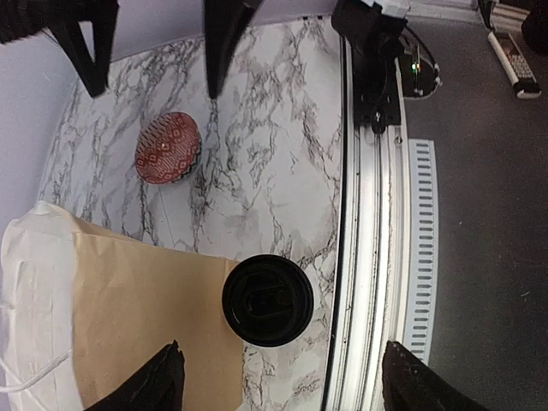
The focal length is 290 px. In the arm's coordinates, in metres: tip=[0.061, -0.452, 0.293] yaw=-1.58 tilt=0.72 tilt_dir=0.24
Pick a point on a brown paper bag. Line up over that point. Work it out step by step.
Brown paper bag: at (143, 297)
Going straight down, the gripper lands at: (328, 306)
Offset right in the picture ≈ -0.117 m
Offset up in the picture ≈ 0.017 m
Picture right, in the arm's axes = (cos(yaw), sin(yaw)) = (cos(-1.58), sin(-1.58)) = (-0.009, -1.000)
Picture up, in the arm's axes = (-sin(yaw), cos(yaw)) = (1.000, -0.009)
Move = offset right * picture right + offset up * picture up = -0.117 * (-0.009, -1.000) + 0.017 * (1.000, -0.009) = (0.018, 0.117) m
New position = tip + move = (0.061, -0.452) + (0.018, 0.117) = (0.079, -0.335) m
Length of the move = sqrt(0.018^2 + 0.117^2) = 0.118 m
Lined up before moving (within 0.02 m)? 0.118 >= 0.02, so no
